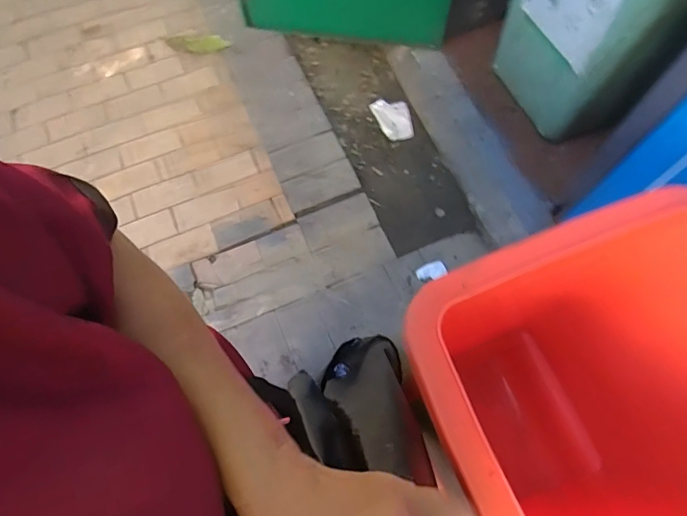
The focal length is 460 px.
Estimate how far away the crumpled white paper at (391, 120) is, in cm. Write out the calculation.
Endpoints: (369, 109), (409, 109)
Physical size ≈ 13.8 cm
Apparent size = 409 − 369 = 40 px
Distance = focal length × physical size / apparent size = 460 × 13.8 / 40 = 158.7 cm
